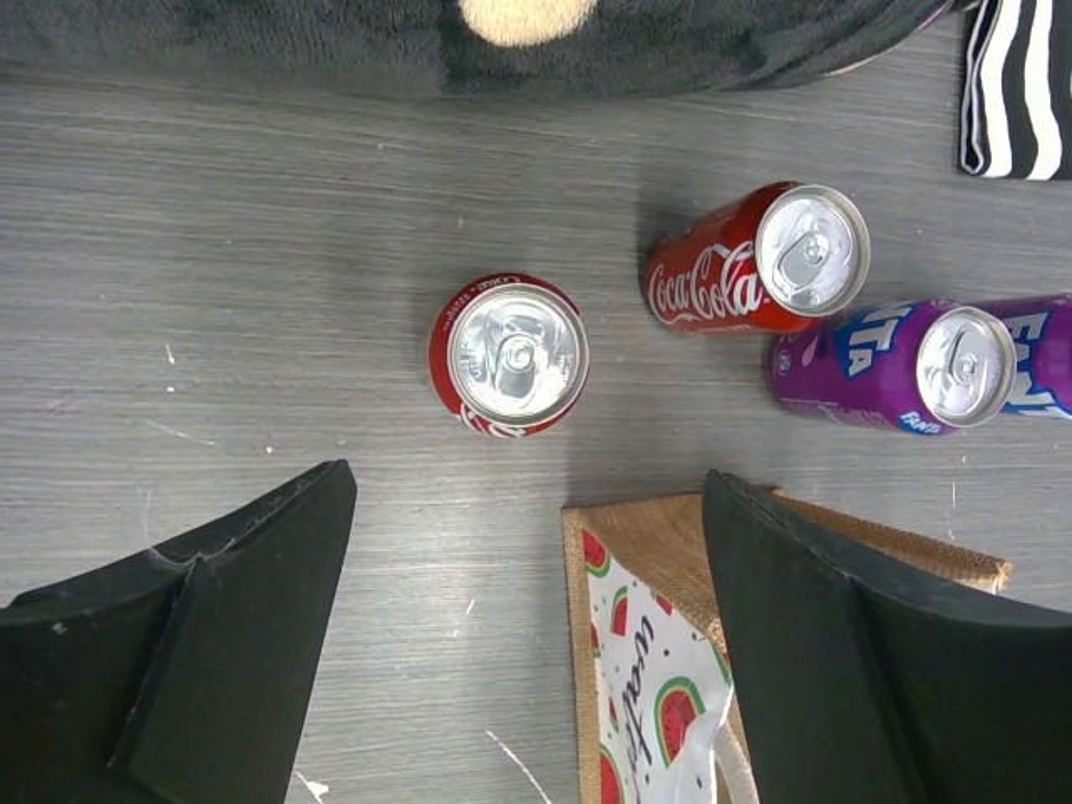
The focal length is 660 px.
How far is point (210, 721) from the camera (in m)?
0.084
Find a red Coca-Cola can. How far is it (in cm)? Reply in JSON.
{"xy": [776, 260], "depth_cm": 26.7}
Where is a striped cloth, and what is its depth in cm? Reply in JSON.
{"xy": [1017, 82], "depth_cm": 40.7}
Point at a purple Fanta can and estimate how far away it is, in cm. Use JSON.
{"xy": [913, 367], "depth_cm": 28.6}
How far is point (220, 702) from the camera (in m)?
0.087
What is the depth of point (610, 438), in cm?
37.7
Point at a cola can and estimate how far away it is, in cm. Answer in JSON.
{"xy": [508, 344], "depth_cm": 24.5}
